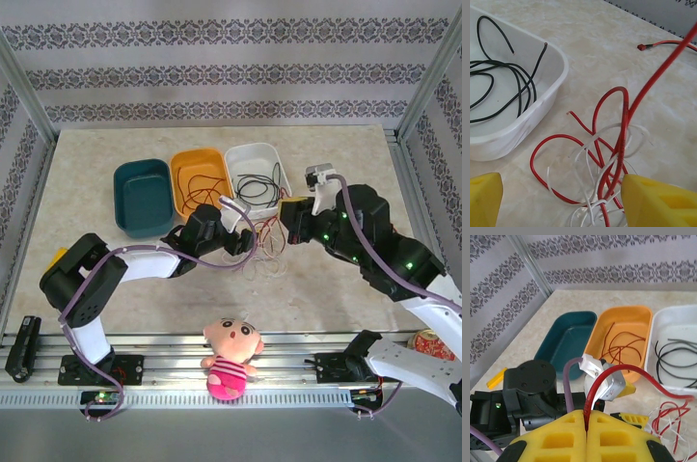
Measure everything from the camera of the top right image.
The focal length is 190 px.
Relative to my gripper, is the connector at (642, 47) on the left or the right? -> Should be right.
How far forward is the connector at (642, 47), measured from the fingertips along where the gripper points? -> That'd be 32.0 centimeters.
